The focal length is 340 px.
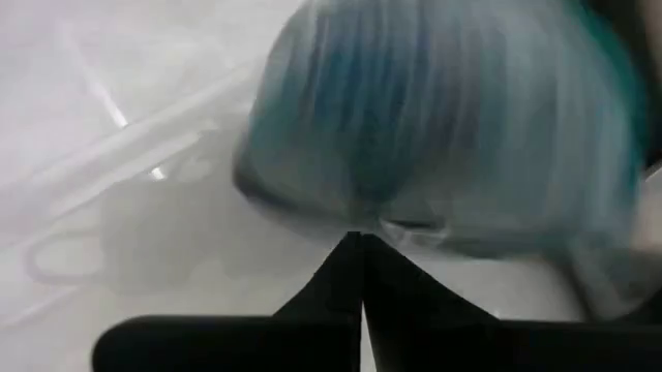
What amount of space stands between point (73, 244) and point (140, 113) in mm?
49

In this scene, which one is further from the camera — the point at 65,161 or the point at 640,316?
the point at 640,316

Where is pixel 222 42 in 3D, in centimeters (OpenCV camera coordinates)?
(-3.7, -5.0, 11.4)

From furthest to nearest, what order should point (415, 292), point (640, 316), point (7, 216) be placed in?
1. point (640, 316)
2. point (7, 216)
3. point (415, 292)

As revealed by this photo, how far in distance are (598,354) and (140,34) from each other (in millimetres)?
134

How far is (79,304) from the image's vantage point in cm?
11.4

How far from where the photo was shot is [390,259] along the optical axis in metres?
0.084

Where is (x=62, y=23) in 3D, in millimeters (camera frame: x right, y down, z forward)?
(-83, -51, 102)

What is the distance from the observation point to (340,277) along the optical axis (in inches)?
2.86

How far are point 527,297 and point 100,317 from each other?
0.591 ft

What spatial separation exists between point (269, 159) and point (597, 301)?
168mm

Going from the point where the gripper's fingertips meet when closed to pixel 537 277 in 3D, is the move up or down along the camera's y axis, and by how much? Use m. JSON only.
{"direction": "down", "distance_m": 0.024}

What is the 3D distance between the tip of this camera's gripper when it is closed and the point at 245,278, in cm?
4.9

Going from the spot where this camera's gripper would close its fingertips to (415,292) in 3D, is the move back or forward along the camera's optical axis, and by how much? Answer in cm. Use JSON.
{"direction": "back", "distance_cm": 4.2}

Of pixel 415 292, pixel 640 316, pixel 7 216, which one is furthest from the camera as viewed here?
pixel 640 316

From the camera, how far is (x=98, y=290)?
0.115 m

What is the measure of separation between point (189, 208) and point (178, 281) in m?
0.027

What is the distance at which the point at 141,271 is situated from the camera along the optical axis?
11.7cm

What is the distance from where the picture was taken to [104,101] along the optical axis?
4.24 inches

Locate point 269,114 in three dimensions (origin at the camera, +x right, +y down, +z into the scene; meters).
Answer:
(-0.022, -0.026, 0.118)

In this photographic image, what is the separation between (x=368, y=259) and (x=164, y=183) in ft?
0.249

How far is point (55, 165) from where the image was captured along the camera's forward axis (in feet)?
0.351

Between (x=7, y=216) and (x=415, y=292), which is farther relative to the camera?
(x=7, y=216)

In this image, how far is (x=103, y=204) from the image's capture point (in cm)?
11.2

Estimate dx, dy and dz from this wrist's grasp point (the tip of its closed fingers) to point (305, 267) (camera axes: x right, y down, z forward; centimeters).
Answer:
(-2.1, 1.3, 2.3)

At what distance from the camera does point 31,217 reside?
0.352ft
